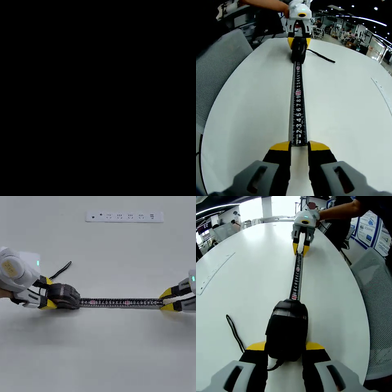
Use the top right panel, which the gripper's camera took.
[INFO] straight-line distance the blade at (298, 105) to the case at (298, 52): 17.7 cm
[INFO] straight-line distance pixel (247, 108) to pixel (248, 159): 10.2 cm
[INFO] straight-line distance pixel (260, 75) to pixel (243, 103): 9.8 cm
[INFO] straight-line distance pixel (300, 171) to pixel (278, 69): 25.2 cm
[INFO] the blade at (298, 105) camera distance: 16.0 cm
